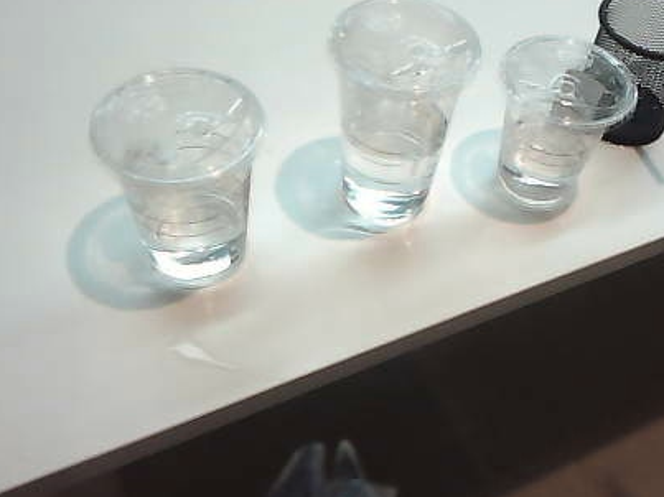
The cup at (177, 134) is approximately 86 millimeters in width.
